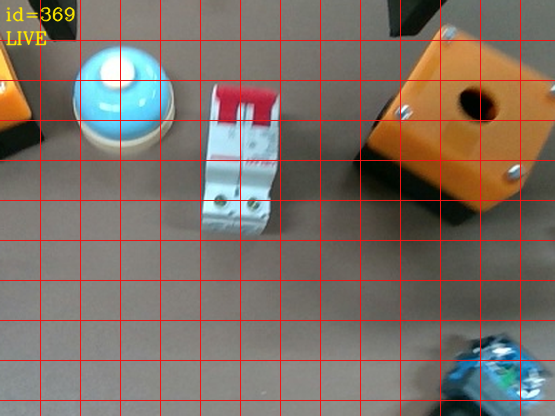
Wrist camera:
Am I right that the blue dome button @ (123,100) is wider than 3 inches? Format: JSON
{"result": false}
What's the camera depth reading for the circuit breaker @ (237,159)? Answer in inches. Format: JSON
{"result_in": 10.5}
